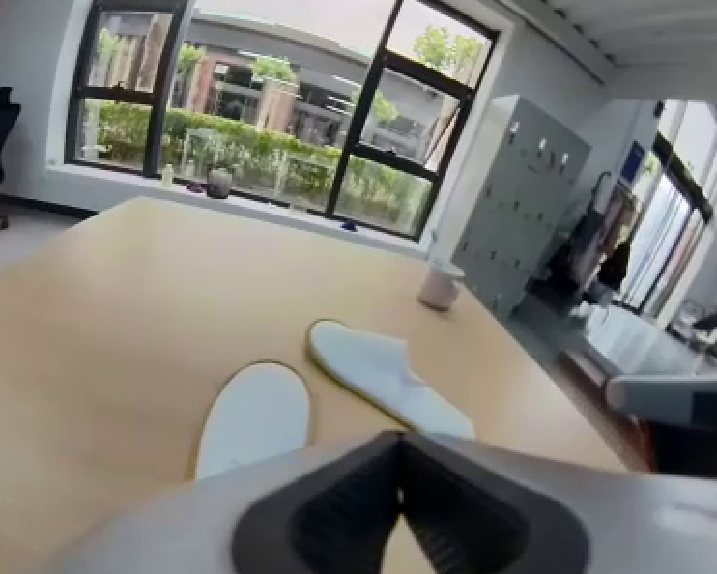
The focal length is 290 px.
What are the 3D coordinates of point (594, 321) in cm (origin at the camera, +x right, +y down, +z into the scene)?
(287.9, 43.4, 291.4)

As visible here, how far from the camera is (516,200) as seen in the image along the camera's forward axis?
196.1 centimetres

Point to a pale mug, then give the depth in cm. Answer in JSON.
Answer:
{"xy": [441, 285], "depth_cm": 61.5}

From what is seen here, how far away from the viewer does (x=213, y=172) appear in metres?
2.050

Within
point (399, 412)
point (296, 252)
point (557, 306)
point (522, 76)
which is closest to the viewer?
point (399, 412)

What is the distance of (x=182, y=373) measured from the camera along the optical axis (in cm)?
29.4

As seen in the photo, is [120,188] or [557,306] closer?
[120,188]

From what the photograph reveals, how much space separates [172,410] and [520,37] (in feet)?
9.826

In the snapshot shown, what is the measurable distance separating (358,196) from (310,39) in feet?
4.558

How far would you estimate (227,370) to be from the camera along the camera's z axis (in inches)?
12.62

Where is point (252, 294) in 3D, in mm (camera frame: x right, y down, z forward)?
(-179, 13, 480)

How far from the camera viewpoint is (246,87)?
2.044 m

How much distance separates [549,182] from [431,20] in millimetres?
1671

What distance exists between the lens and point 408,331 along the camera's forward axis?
20.51 inches

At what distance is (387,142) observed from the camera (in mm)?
2365

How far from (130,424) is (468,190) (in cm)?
227.6

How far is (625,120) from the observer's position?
206.7 centimetres

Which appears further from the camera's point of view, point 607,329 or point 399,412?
point 607,329
